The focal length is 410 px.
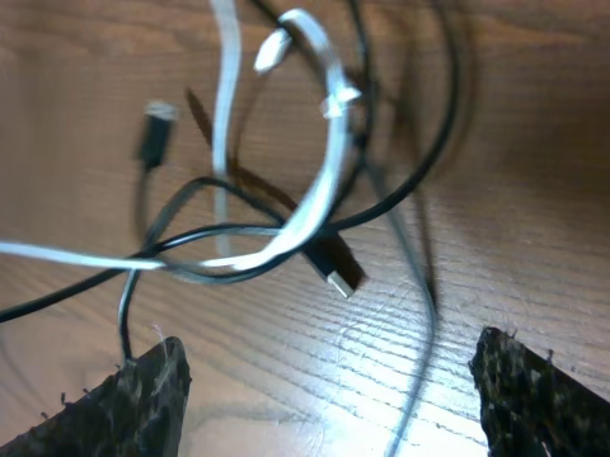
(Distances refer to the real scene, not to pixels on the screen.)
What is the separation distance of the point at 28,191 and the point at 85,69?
105 mm

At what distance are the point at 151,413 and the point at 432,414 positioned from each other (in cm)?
13.0

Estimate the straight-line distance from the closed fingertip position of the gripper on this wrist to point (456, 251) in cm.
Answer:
9.8

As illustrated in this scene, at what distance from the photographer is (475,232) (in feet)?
0.541

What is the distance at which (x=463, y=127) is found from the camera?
0.548ft

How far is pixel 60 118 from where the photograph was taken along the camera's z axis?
11.74 inches

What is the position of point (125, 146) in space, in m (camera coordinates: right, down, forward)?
(-0.114, -0.052, 0.265)

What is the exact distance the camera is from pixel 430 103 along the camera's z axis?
6.83 inches

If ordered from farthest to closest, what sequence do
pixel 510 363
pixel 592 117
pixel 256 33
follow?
pixel 256 33
pixel 592 117
pixel 510 363

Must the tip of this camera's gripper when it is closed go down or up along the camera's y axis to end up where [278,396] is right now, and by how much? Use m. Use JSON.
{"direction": "down", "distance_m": 0.051}

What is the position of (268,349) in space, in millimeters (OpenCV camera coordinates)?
(-18, 63, 214)

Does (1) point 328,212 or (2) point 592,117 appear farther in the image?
(1) point 328,212

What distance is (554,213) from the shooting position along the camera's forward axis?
5.95 inches

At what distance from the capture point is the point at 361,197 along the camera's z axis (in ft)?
0.619

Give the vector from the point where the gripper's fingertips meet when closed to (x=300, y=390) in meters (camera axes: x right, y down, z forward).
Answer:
(-0.006, 0.046, 0.110)

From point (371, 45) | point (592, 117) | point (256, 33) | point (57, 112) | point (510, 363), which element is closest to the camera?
point (510, 363)

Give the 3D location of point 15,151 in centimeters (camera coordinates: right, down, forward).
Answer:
(-22.4, -6.0, 32.6)

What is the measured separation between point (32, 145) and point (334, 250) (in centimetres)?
25.9

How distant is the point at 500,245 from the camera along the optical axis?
16.1 cm

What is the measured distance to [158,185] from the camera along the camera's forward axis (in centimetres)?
25.1

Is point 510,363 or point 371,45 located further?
point 371,45

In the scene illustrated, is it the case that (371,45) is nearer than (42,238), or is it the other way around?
(371,45)

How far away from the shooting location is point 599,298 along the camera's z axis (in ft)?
0.474

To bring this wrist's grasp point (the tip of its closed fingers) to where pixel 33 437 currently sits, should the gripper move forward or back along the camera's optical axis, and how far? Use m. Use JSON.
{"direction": "back", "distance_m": 0.037}

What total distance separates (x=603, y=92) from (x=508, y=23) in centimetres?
4.4

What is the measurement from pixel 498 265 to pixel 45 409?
33.0 cm

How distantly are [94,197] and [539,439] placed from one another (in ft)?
0.925
